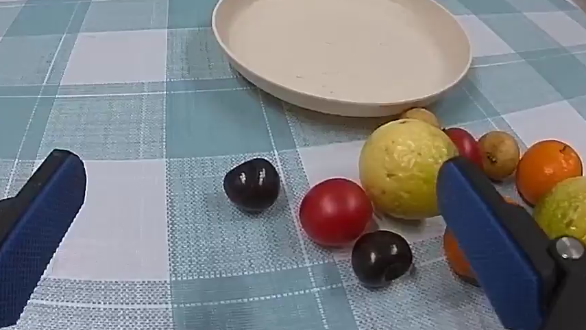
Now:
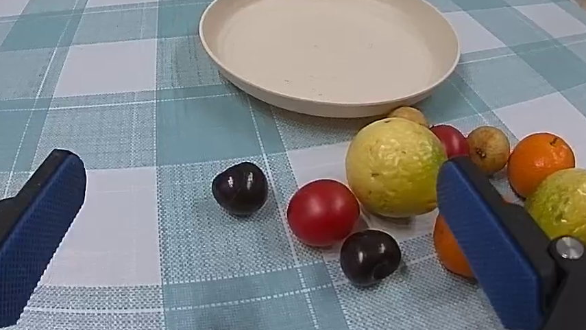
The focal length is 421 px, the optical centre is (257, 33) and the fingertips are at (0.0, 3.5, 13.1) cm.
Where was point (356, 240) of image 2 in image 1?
[368, 240]
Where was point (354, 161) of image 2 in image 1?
[369, 161]
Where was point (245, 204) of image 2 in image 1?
[256, 201]
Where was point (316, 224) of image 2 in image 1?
[329, 223]
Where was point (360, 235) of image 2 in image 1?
[371, 235]
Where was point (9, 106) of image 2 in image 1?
[15, 93]
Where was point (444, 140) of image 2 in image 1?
[457, 143]
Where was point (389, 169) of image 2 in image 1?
[404, 170]
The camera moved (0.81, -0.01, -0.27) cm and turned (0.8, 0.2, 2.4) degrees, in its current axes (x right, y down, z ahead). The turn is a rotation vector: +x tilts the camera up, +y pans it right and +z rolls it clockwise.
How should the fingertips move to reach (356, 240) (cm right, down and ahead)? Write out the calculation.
In image 1: (368, 240)
Lens distortion: too large to triangulate
Depth by eye ≈ 15.5 cm
Right of the camera ≈ 4.1 cm
Down from the camera ≈ 8.5 cm
From the fingertips = (right, down, depth) − fingertips = (4.1, 8.5, 15.5) − (0.0, 3.5, 13.1) = (4.1, 5.0, 2.4) cm
Is that point where the fingertips would close? no
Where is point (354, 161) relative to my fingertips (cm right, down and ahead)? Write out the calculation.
In image 1: (369, 161)
Lens distortion: too large to triangulate
Depth by eye ≈ 18.1 cm
Right of the camera ≈ 4.4 cm
Down from the camera ≈ 5.8 cm
From the fingertips = (right, down, depth) − fingertips = (4.4, 5.8, 18.1) − (0.0, 3.5, 13.1) = (4.4, 2.3, 5.0) cm
Is that point where the fingertips would close? no
